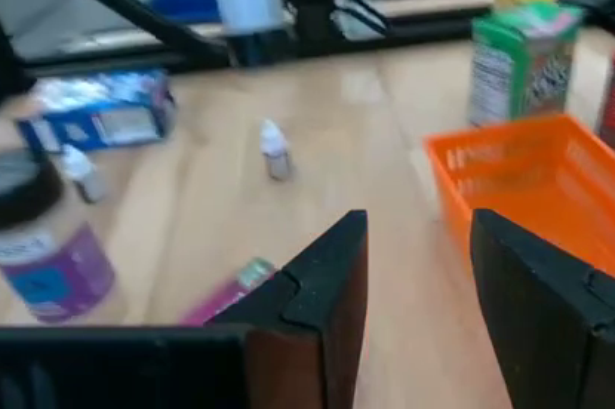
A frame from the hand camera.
I need to know whether the orange bin at (x=569, y=196) is less than 40 cm from the hand's fingertips.
(A) No (B) Yes
Answer: B
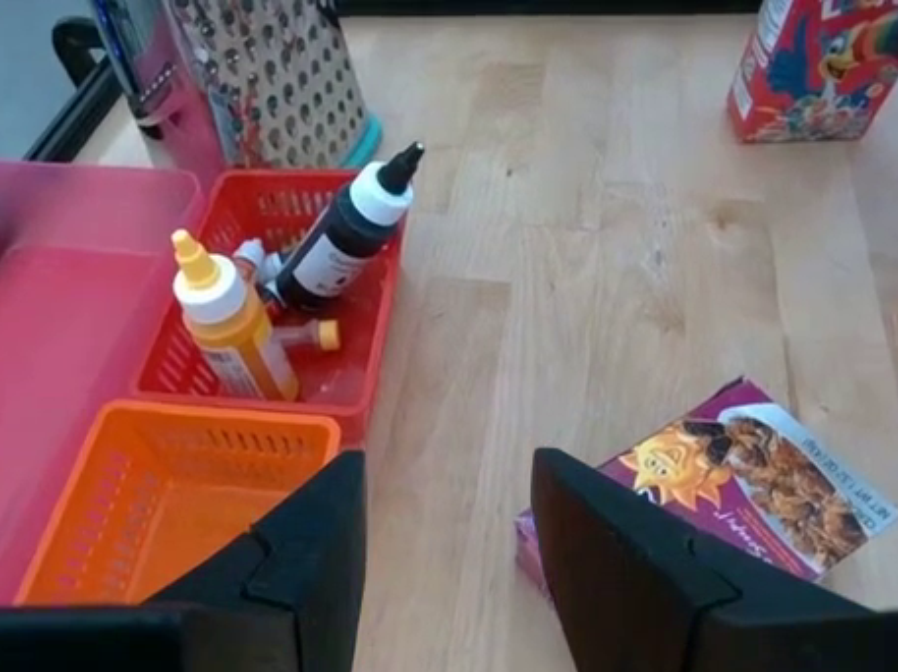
I need to know whether the orange bin at (x=177, y=515) is less than 10 cm from the hand's fingertips.
(A) No (B) Yes
Answer: A
